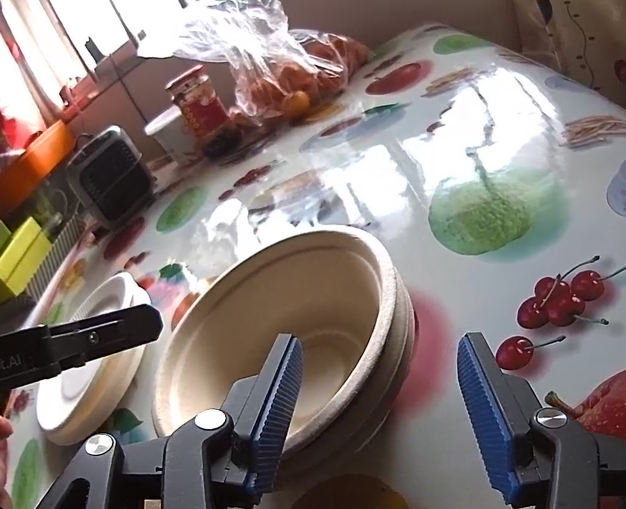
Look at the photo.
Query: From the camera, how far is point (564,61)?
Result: 41.8 centimetres
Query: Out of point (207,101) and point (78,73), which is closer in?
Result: point (207,101)
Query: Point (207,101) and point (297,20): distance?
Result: 29.3 centimetres
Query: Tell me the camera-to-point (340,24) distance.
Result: 65.9 centimetres
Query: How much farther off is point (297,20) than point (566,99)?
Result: 39.6 centimetres
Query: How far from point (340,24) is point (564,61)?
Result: 42.1 centimetres
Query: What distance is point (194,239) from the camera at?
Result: 40.5 centimetres
